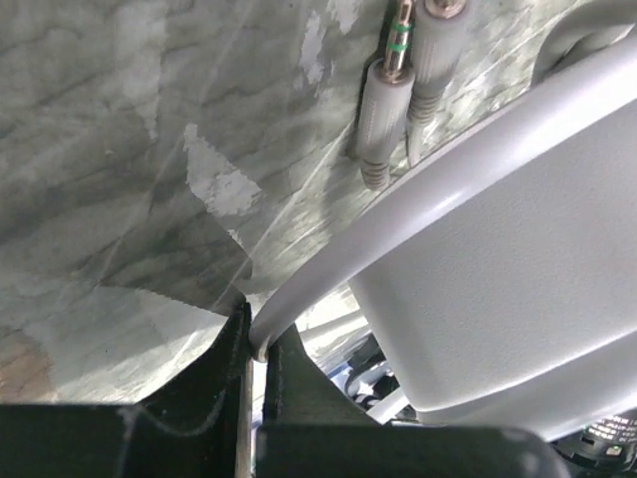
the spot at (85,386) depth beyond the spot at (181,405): 1.8 inches
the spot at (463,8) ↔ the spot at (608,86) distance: 1.1 inches
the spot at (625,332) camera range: 3.5 inches
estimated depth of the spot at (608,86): 2.7 inches
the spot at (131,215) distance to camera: 3.1 inches
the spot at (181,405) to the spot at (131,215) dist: 1.2 inches
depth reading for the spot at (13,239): 2.6 inches
